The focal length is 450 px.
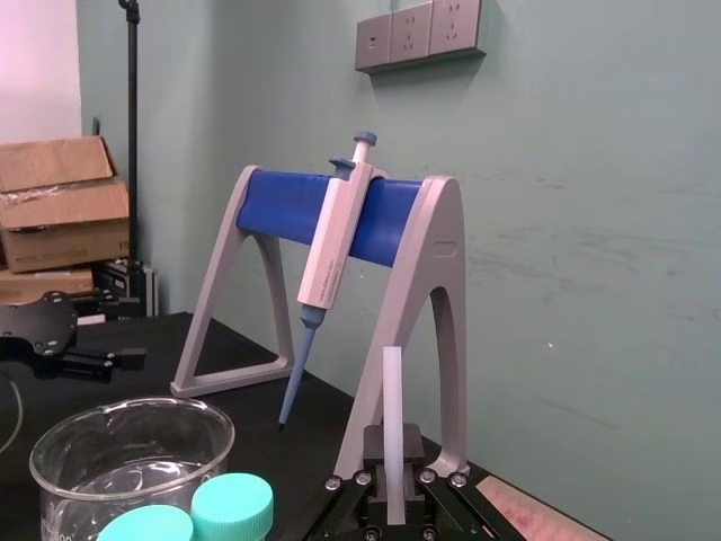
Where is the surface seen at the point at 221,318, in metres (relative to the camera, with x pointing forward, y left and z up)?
(1.352, 0.438, -0.124)

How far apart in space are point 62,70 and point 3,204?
1.07 m

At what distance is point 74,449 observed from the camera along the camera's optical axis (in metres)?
0.23

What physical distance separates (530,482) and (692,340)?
327mm

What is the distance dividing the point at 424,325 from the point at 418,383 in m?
0.12

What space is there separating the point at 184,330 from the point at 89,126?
195.2cm

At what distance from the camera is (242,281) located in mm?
1257

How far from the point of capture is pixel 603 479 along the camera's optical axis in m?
0.62

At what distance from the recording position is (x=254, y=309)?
122.6cm

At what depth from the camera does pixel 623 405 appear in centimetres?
59.8

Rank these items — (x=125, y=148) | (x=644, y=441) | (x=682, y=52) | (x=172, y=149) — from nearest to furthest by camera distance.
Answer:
(x=682, y=52) → (x=644, y=441) → (x=172, y=149) → (x=125, y=148)

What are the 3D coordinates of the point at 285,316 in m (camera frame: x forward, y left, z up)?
(0.595, 0.106, -0.051)

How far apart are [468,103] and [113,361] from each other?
0.63 meters

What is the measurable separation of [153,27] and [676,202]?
1693 millimetres

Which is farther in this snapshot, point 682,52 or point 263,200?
point 682,52

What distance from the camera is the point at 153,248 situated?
5.545ft

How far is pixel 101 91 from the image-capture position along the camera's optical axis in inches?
78.63

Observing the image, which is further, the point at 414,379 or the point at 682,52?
the point at 414,379

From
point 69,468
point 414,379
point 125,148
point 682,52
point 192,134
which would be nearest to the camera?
point 69,468

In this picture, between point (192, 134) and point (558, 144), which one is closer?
point (558, 144)

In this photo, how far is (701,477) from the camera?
54.2cm

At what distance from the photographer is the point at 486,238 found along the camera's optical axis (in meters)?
0.72

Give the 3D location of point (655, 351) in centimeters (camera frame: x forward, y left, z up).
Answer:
(56.8, -37.4, -9.5)
